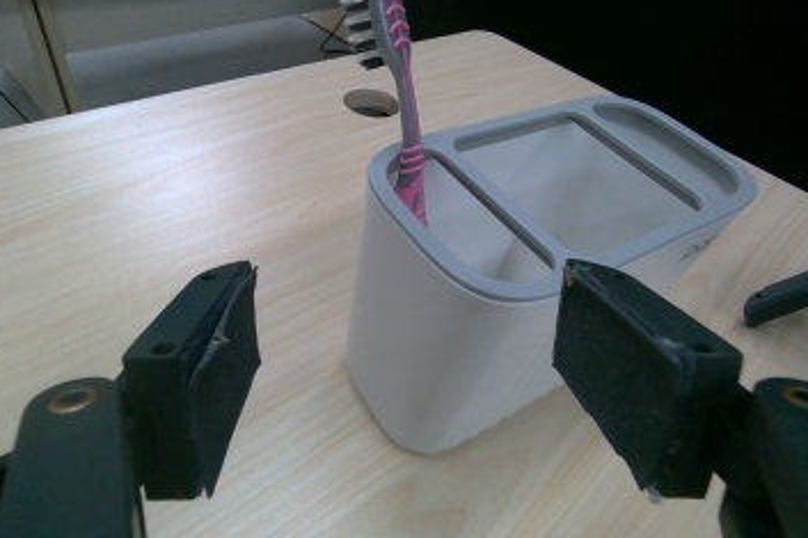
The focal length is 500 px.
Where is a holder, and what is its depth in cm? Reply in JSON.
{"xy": [447, 367], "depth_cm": 16.2}
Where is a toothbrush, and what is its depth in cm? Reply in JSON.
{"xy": [404, 101], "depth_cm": 15.3}
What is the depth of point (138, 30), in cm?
134.8
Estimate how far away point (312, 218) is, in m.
0.312
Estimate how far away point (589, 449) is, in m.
0.228
